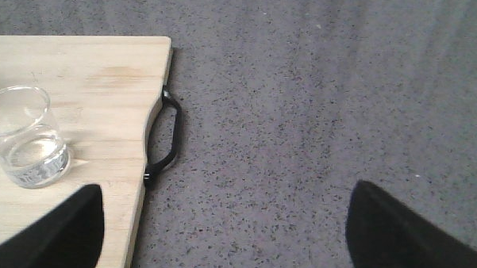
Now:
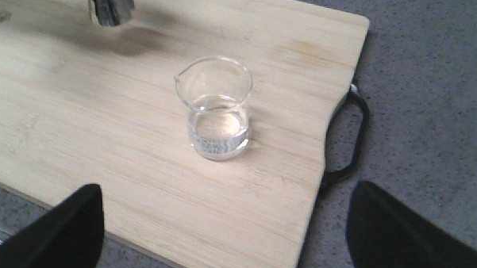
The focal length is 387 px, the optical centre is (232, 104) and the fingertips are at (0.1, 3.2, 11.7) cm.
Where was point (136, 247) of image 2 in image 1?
out of view
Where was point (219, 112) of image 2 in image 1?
[33, 142]
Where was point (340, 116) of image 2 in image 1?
[159, 120]
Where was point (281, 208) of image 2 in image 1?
[109, 207]
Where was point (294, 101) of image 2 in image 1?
[112, 116]
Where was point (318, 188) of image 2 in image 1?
[142, 179]
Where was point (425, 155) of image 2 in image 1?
[233, 129]
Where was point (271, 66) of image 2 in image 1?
[87, 93]
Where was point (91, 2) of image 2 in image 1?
out of view
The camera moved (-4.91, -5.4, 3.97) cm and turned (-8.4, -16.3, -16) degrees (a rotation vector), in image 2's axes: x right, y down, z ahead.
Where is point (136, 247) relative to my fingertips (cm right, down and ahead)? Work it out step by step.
Match in image 1: out of view, so can't triangulate
Depth: about 25.1 cm
Right of the camera = (x - centre x) * depth / focal length = (136 - 232) * 25.1 / 387 = -6.2 cm
Down from the camera = (y - centre y) * depth / focal length = (247 - 104) * 25.1 / 387 = 9.3 cm
Offset = (right, down, depth) - fingertips = (-6.2, 9.3, 25.1) - (0.1, 3.2, 11.7) = (-6.3, 6.1, 13.4) cm
Between the fingers? no
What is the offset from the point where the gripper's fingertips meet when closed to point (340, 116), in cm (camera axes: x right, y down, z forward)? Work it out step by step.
Match in image 1: (159, 120)
Lens distortion: small
Corrected for the turn = (159, 120) rotated by (8.4, 16.3, 16) degrees = (275, 58)
Disparity in x = 275 - 340 = -65 px
Pixels from centre = 275 - 232 = 43 px
Depth = (focal length * move right - pixels from centre * move ahead) / disparity = (387 * (-4.91) - 43 * 3.97) / (-65) = (-1900.17 - 170.71) / (-65) = -2070.88 / (-65) = 31.9 cm
Right of the camera = (x - centre x) * depth / focal length = (340 - 232) * 31.9 / 387 = 8.9 cm
Down from the camera = (y - centre y) * depth / focal length = (116 - 104) * 31.9 / 387 = 1.0 cm
Offset = (right, down, depth) - fingertips = (8.9, 1.0, 31.9) - (0.1, 3.2, 11.7) = (8.8, -2.2, 20.2) cm
Between the fingers? no
